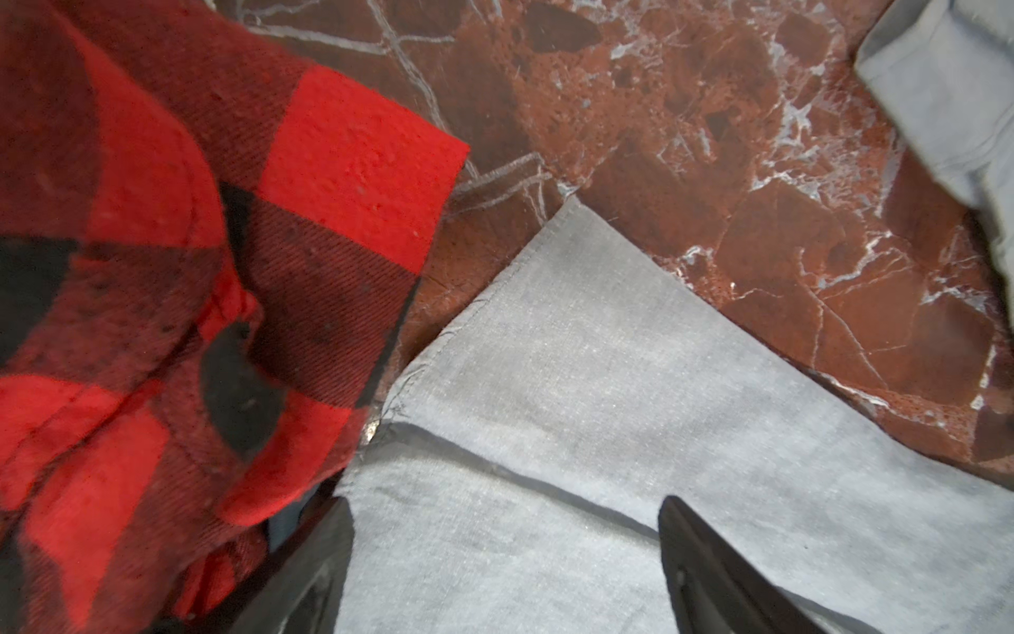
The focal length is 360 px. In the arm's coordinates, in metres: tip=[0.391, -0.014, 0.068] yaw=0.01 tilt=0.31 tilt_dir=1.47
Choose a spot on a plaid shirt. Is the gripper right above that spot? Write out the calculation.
Plaid shirt: at (223, 194)
Where the gripper would land: (497, 424)
Gap right in the picture ≈ -0.059 m
Gap up in the picture ≈ 0.078 m
Picture right, in the arm's axes = (cos(yaw), sin(yaw)) = (cos(0.01), sin(0.01)) = (1.000, 0.010)
Picture up, in the arm's axes = (-sin(yaw), cos(yaw)) = (-0.010, 1.000)
Move = gap right * picture right + gap up * picture up = -0.059 * (1.000, 0.010) + 0.078 * (-0.010, 1.000) = (-0.060, 0.077) m
Target = tip + move = (0.391, -0.014) + (-0.060, 0.077) = (0.331, 0.063) m
Length of the move = sqrt((-0.060)^2 + 0.077^2) = 0.098 m
Lined up (within 0.02 m)? 0.098 >= 0.02, so no
